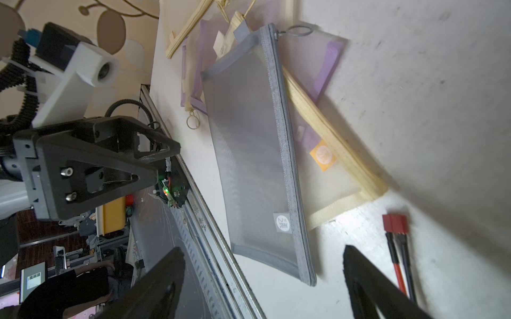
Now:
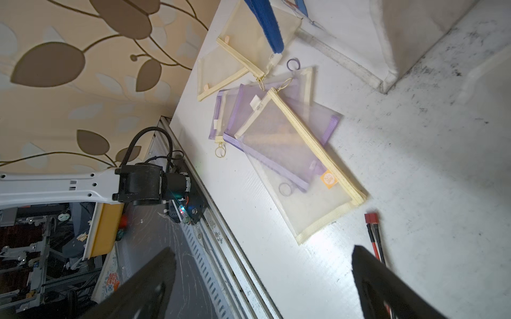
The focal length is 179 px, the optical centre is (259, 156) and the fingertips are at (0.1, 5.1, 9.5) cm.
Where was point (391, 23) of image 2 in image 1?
out of view
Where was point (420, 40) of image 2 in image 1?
out of view
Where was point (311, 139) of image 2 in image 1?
[295, 90]
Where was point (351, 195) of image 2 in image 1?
[360, 182]
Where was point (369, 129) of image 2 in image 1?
[400, 57]
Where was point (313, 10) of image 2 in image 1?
out of view
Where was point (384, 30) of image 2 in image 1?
out of view
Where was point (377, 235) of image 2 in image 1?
[404, 253]
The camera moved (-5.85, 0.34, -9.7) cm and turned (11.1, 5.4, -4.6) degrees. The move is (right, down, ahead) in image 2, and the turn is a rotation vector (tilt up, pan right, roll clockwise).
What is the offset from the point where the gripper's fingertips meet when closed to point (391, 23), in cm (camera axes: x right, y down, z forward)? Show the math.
Same point in image 1: out of view, so can't triangulate
Depth by eye ≈ 14.8 cm
Right of the camera ≈ 10.9 cm
Down from the camera ≈ -10.3 cm
Offset = (right, down, depth) − fingertips = (10.9, -10.3, 14.8) − (0.1, 5.1, 9.5) = (10.8, -15.4, 5.3) cm
Between the fingers? no
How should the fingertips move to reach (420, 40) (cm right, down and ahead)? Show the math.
Same point in image 1: out of view, so can't triangulate
Depth by eye ≈ 18.9 cm
Right of the camera ≈ 17.1 cm
Down from the camera ≈ -11.5 cm
Offset = (right, down, depth) − fingertips = (17.1, -11.5, 18.9) − (0.1, 5.1, 9.5) = (17.0, -16.6, 9.4) cm
Between the fingers? no
